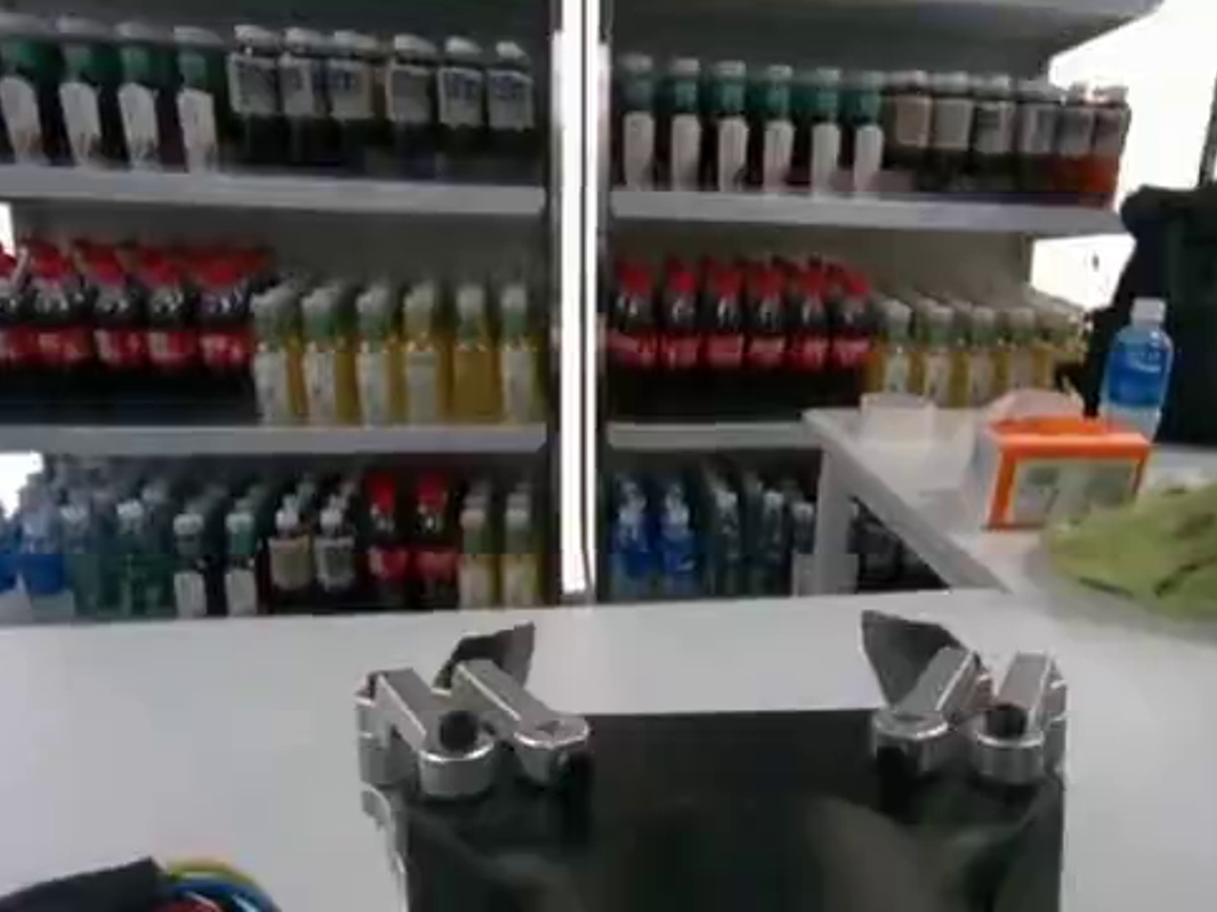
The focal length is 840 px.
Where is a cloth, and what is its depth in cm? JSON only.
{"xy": [1165, 550], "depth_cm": 64.5}
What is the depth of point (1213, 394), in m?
1.104
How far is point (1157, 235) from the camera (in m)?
1.140
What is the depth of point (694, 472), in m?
1.551
